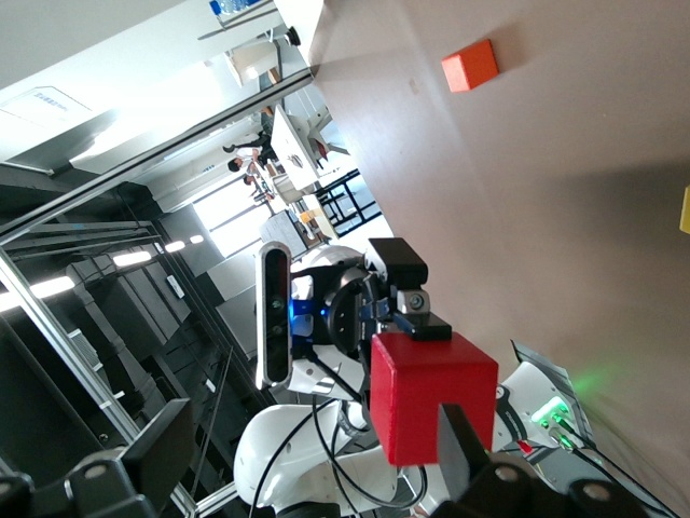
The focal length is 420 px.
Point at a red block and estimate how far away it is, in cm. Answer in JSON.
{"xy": [417, 377], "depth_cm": 23.0}
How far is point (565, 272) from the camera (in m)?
0.665
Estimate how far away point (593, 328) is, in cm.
67.3
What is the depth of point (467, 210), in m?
0.876
